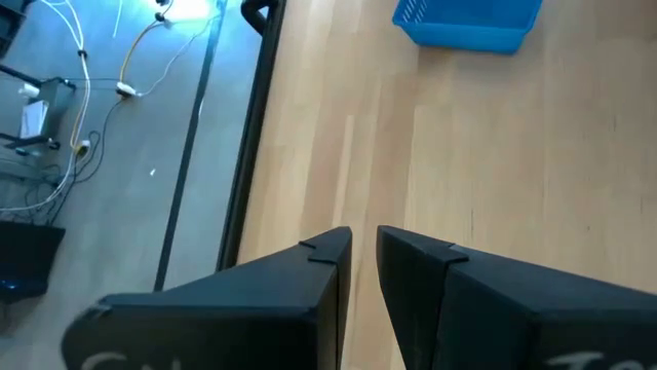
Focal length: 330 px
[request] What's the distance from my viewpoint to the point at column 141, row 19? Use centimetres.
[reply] Around 287.4 centimetres.
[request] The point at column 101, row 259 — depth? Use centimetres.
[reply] I'd say 222.1 centimetres.
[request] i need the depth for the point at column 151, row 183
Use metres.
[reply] Around 2.207 metres.
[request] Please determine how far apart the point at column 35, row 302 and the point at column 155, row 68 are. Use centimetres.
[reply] Approximately 195.6 centimetres.
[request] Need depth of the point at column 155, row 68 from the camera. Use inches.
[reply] 101.5 inches.
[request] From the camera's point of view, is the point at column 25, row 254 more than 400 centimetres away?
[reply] no
